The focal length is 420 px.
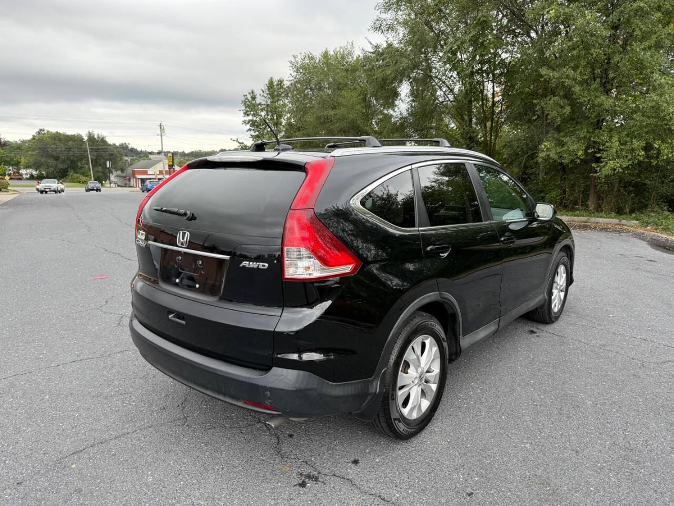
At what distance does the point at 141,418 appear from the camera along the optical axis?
2.74 m

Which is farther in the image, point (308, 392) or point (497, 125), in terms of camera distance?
point (497, 125)

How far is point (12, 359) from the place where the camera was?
11.5 feet

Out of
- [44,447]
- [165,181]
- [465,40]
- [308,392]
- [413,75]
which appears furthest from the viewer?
[413,75]

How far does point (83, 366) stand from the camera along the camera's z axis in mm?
3412

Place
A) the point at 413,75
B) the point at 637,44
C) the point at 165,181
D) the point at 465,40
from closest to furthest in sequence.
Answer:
1. the point at 165,181
2. the point at 637,44
3. the point at 465,40
4. the point at 413,75

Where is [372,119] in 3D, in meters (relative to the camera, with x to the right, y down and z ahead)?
(2.40, -9.15, 28.59)

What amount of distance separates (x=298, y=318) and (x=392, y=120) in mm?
21933

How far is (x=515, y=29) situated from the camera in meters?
15.7

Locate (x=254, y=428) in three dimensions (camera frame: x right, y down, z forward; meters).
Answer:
(-0.53, 1.12, 2.68)

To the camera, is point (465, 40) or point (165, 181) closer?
point (165, 181)

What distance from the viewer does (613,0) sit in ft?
39.0

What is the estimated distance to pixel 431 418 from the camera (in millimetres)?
2691

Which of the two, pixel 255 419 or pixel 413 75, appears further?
pixel 413 75

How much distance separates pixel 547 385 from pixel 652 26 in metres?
13.0

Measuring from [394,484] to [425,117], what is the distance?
2065 cm

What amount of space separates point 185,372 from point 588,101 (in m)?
14.1

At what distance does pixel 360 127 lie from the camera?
2806cm

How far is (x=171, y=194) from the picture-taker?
269 cm

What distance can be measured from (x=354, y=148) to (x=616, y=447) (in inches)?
94.6

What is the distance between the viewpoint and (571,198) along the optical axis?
1662cm

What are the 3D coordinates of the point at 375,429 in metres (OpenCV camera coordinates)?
(0.23, 1.05, 2.48)

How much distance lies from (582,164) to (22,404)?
57.5 ft
